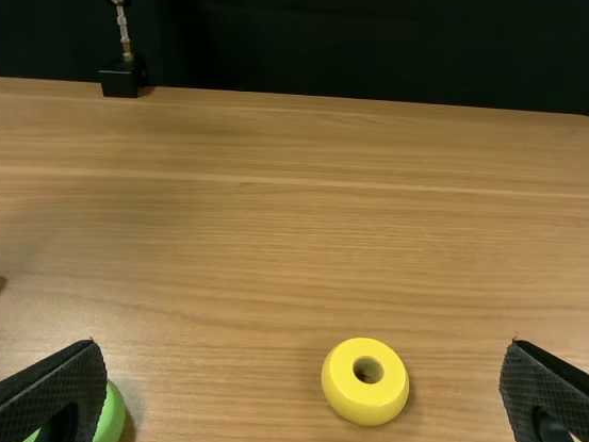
**Question:** Range to the point at (367, 377)?
**Answer:** The range from the camera to the point at (367, 377) is 23.9 cm.

**Question:** Find the distance between the point at (372, 7) and the camera.
**Answer:** From where the picture was taken, the point at (372, 7) is about 62.2 cm away.

**Question:** How far off is the point at (150, 362) from whoever took this picture?
**Answer:** The camera depth at the point at (150, 362) is 25.0 cm.

**Question:** Need to know if the point at (167, 119) is further from the camera than the point at (112, 408). Reply YES or NO.
**Answer:** YES

**Question:** Camera distance of the point at (126, 280)?
**Answer:** As far as I can tell, the point at (126, 280) is 30.0 cm from the camera.

**Question:** What's the distance to the point at (307, 325) from the camera position?
**Answer:** Seen from the camera, the point at (307, 325) lies at a depth of 27.9 cm.

**Question:** What's the distance between the point at (367, 377) and the point at (126, 280)?
**Answer:** The real-world distance between the point at (367, 377) and the point at (126, 280) is approximately 18.1 cm.

